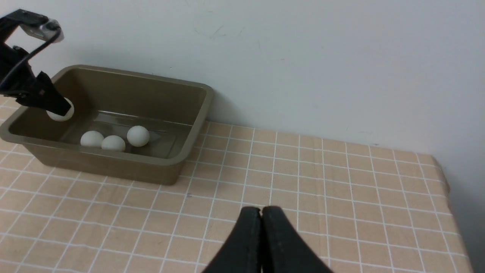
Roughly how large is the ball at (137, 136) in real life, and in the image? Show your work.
Actual size ~ 3.9 cm
Edge pixels: (127, 136), (149, 136)
Apparent size = 149 - 127 = 22 px
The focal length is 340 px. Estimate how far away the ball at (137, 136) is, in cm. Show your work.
Distance = focal length * actual size / apparent size = 340 * 3.9 / 22 = 60.3 cm
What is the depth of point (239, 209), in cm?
57.0
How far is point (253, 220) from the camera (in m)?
0.102
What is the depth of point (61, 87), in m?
0.645
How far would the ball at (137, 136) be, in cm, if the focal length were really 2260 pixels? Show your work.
Distance = focal length * actual size / apparent size = 2260 * 3.9 / 22 = 400.6 cm
